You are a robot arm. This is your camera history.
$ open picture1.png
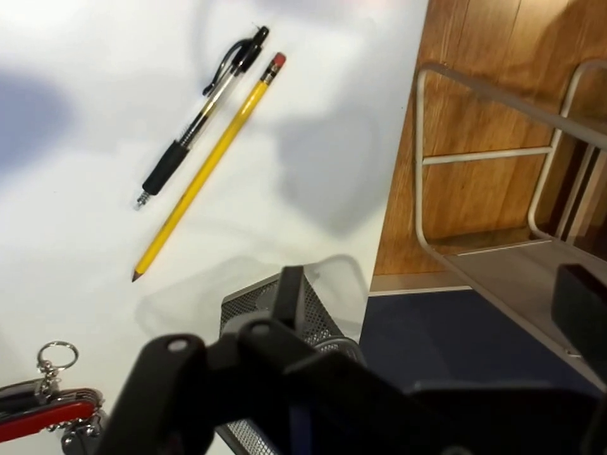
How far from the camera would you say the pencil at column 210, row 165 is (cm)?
31.7cm.
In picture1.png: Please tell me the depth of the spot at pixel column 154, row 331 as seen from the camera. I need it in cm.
37.4cm.
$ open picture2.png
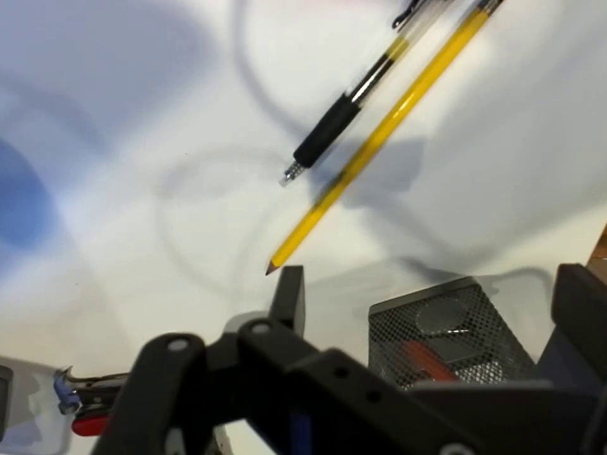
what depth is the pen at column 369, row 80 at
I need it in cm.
20.5cm.
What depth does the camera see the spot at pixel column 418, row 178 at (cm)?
23.6cm.
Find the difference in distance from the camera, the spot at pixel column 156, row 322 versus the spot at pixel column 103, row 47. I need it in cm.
8.3cm.
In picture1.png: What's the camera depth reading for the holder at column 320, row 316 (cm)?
32.3cm.
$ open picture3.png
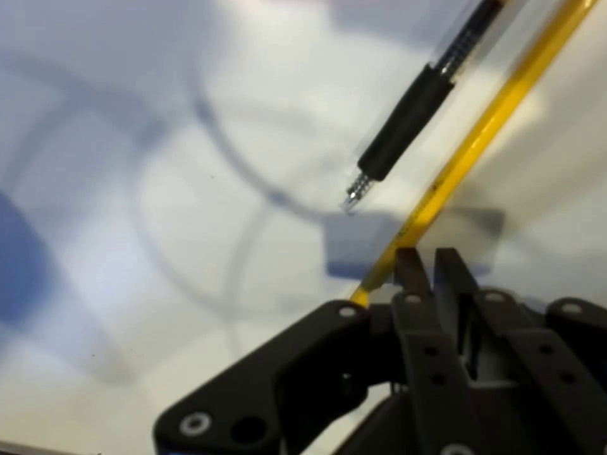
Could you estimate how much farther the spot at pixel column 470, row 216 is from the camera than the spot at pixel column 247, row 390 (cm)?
7.3cm.
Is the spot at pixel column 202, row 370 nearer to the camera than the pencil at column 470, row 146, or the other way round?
The pencil at column 470, row 146.
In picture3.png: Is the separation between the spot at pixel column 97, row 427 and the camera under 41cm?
Yes.
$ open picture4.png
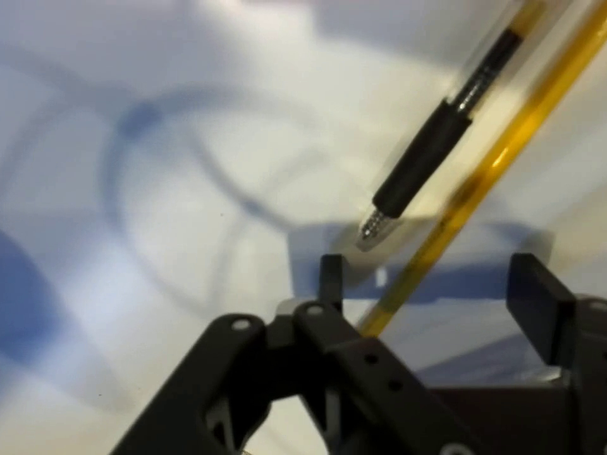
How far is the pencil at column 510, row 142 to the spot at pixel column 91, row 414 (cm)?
20.7cm.
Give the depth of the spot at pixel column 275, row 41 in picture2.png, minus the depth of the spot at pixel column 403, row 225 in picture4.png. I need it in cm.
4.4cm.
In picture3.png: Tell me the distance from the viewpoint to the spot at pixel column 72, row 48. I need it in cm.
15.2cm.
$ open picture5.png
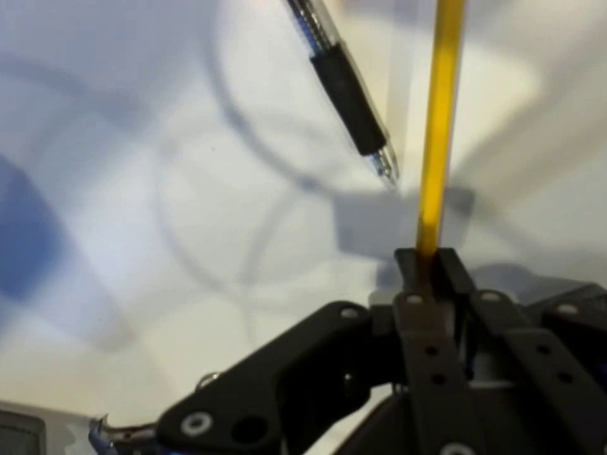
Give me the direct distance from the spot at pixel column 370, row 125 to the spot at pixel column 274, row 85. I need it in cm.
3.6cm.
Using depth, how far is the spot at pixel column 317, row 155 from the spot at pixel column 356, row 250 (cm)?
4.6cm.
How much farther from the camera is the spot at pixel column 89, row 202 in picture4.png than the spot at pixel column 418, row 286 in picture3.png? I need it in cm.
2.9cm.
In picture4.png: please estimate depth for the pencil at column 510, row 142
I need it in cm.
14.1cm.
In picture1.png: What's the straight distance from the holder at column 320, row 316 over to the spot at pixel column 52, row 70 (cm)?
22.1cm.
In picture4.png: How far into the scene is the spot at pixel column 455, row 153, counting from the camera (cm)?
14.6cm.
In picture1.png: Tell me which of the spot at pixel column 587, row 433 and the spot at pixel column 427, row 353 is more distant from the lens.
The spot at pixel column 427, row 353.
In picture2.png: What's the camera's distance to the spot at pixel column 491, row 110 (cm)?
21.7cm.
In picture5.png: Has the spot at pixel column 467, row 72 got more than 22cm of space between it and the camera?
No.
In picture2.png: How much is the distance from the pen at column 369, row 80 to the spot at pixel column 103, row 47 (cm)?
11.5cm.
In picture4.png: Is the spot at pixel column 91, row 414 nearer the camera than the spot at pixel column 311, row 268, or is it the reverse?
The spot at pixel column 311, row 268.
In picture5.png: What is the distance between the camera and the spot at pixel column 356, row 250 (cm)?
19.7cm.
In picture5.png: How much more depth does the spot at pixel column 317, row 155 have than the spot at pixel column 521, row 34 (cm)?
2.8cm.
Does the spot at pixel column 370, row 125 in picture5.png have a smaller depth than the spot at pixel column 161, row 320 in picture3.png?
Yes.
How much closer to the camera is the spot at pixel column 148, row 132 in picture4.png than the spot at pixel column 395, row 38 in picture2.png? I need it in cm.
4.9cm.
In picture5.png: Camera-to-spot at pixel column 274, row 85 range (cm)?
16.4cm.
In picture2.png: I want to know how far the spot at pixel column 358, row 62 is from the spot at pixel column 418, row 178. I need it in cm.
6.7cm.
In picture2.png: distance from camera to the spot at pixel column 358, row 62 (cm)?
20.7cm.
